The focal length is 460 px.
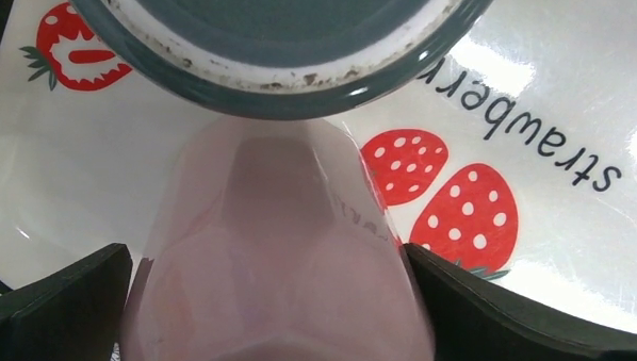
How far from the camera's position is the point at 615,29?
0.557 feet

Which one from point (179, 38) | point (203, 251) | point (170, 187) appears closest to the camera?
point (179, 38)

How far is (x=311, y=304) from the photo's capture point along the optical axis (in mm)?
85

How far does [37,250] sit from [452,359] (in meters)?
0.164

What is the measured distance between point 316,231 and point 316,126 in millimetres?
76

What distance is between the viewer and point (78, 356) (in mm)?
101

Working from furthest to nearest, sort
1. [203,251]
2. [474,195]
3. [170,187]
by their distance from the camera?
[474,195] → [170,187] → [203,251]

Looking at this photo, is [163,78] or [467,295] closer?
[163,78]

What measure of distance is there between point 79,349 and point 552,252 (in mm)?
189

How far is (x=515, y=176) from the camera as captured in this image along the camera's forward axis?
7.49 inches

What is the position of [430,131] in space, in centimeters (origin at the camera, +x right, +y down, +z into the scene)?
(4.2, -1.9, 17.9)

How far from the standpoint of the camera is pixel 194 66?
76mm

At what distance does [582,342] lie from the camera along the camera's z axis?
7.1 centimetres

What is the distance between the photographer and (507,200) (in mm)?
195

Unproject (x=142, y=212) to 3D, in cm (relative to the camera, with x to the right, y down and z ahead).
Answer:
(-7.2, 1.3, 18.0)

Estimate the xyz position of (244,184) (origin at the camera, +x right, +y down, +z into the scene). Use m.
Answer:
(-0.018, 0.001, 0.111)

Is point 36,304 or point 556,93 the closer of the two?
point 36,304

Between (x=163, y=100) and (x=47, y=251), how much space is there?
0.275ft

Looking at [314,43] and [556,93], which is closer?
[314,43]

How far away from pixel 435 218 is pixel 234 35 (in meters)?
0.141

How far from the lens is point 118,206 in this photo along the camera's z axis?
0.178 m

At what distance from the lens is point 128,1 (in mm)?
71
